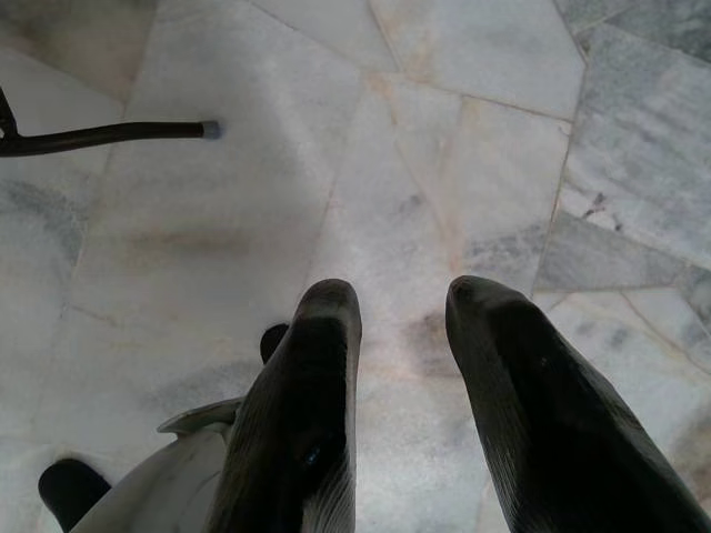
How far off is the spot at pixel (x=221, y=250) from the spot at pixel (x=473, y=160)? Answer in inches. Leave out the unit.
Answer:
15.8
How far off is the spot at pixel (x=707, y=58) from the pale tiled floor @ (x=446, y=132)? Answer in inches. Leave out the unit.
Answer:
17.0
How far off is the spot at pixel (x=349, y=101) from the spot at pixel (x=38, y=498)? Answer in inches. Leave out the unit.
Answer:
28.6
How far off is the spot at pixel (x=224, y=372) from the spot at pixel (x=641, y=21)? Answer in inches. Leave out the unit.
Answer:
33.1
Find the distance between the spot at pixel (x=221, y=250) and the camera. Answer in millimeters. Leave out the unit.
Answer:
658
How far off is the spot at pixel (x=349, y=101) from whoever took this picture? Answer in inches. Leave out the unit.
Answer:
26.8
